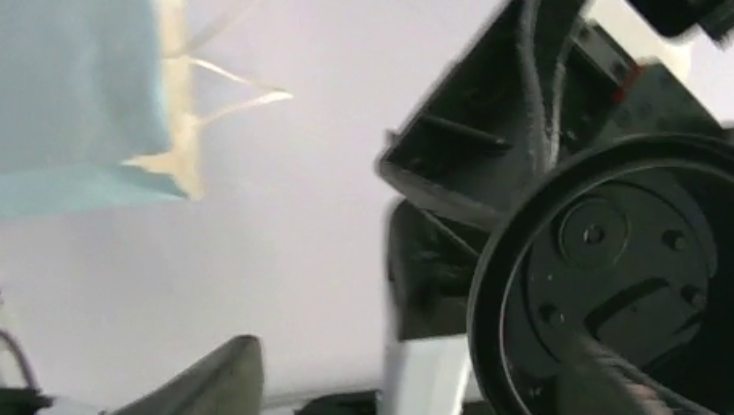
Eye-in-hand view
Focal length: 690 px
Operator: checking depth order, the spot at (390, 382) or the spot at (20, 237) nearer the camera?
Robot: Closer: the spot at (390, 382)
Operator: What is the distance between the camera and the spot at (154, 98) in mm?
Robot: The camera is 527 mm from the spot at (154, 98).
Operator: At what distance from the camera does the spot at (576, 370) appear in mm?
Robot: Roughly 123 mm from the viewpoint.
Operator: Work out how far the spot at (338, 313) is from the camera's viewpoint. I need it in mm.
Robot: Somewhere near 852 mm.
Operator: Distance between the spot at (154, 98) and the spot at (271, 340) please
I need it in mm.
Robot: Best guess: 414 mm.
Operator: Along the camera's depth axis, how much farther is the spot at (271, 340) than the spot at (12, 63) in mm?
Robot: Estimated 329 mm.
